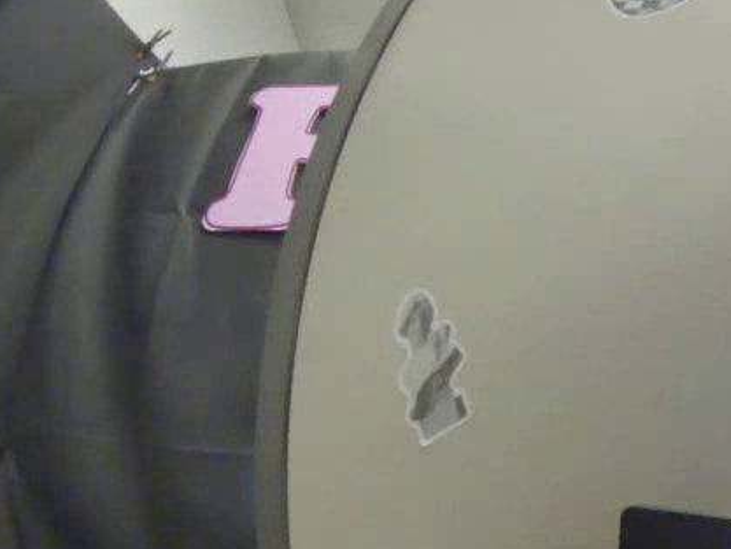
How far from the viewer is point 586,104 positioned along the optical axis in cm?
20.1

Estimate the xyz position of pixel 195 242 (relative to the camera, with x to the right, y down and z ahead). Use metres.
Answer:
(-0.300, -0.074, 0.938)

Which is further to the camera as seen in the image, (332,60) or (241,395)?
(332,60)

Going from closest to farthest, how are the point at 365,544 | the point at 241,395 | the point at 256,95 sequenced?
the point at 365,544 → the point at 241,395 → the point at 256,95

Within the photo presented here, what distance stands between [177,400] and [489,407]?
75.5 cm

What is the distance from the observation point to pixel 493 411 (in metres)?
0.153

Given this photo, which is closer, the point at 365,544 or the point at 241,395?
the point at 365,544

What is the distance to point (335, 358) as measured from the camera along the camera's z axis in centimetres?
17.7

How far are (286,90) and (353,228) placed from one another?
3.294 ft

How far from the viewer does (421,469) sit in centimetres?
15.6

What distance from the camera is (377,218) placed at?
7.49 inches

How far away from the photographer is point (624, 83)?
20.0 cm

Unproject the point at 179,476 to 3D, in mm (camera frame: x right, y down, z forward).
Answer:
(-303, 293, 764)

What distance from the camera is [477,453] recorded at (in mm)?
151

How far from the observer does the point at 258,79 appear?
1.128 meters

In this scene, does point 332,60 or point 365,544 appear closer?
point 365,544

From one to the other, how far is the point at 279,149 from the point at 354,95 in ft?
2.787

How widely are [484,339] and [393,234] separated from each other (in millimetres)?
51

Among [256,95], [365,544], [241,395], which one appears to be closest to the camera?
[365,544]

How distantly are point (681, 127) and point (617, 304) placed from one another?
9.0 centimetres

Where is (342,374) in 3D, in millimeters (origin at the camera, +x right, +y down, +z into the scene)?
(-8, 34, 175)

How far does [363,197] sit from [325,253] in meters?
0.025

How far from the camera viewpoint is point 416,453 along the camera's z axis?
0.158 metres
